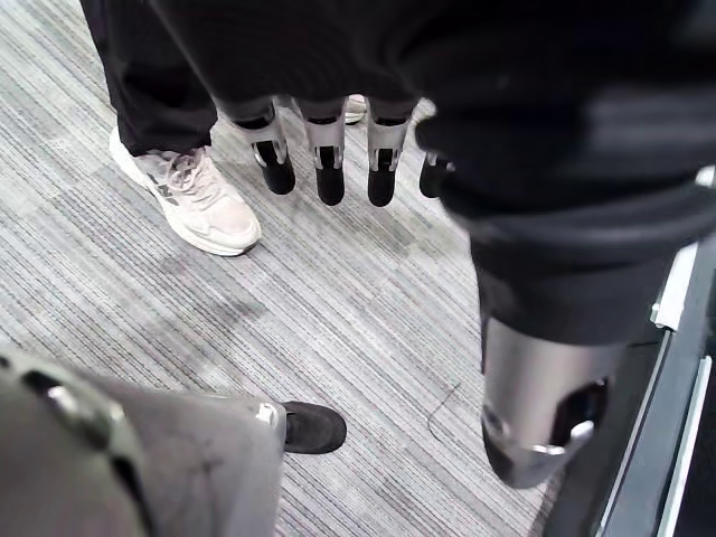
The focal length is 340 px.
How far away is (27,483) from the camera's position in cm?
9.0

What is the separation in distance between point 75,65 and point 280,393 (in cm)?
66.8

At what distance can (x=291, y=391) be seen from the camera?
1.678ft

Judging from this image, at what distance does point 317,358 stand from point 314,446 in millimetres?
126

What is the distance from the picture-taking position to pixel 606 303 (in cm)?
6.6

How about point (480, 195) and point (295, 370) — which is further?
point (295, 370)

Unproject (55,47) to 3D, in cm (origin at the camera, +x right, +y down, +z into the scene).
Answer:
(-55.1, -40.6, 58.7)

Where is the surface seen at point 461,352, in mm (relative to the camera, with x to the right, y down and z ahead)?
(173, 138, 627)

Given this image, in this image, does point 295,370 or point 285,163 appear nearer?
point 285,163

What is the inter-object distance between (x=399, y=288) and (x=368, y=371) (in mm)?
166

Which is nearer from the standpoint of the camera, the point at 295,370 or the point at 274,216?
the point at 295,370

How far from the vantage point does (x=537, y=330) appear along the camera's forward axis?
0.07 m

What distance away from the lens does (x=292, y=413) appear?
18.26 inches

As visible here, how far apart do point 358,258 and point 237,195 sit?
23.1cm

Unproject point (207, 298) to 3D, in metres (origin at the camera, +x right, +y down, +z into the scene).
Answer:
(-0.245, 0.031, 0.519)

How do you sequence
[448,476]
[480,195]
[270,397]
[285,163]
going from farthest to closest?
[448,476], [270,397], [285,163], [480,195]

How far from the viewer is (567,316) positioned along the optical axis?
0.224ft

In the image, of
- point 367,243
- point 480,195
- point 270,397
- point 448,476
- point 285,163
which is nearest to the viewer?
point 480,195

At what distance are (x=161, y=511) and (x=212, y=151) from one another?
61.5cm

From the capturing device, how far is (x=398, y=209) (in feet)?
2.29

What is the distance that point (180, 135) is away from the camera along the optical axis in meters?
0.42

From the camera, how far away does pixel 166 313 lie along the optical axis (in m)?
0.49

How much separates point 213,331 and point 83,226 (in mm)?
245
